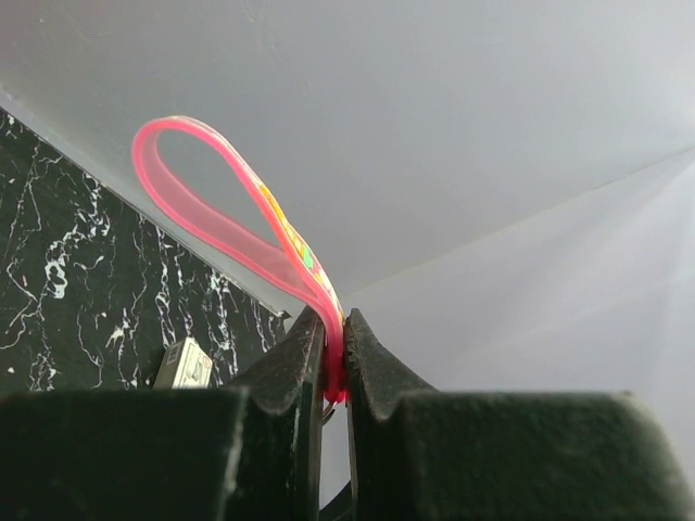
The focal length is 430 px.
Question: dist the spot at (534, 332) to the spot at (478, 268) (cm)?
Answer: 17.6 cm

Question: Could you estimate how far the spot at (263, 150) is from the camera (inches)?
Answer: 24.9 in from the camera.

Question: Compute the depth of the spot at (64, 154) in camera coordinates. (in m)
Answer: 0.521 m or so.

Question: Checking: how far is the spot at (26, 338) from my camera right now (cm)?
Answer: Its depth is about 37.1 cm.

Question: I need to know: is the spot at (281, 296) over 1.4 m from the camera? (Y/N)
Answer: N

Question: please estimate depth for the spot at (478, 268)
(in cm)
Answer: I'd estimate 90.0 cm.

